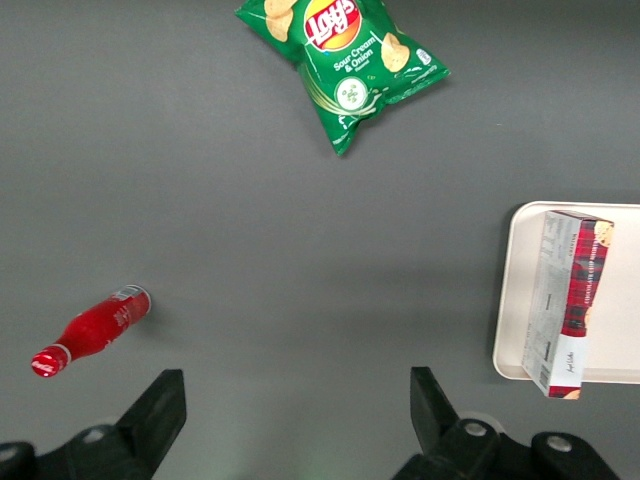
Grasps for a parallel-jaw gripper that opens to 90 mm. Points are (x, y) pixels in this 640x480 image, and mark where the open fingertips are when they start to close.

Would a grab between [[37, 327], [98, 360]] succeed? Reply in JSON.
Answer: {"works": true}

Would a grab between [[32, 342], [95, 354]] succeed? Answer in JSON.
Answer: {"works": true}

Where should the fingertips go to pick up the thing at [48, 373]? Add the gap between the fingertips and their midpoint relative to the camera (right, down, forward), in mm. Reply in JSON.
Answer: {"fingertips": [[30, 336], [98, 363]], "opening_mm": 75, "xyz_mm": [-272, 110, 406]}

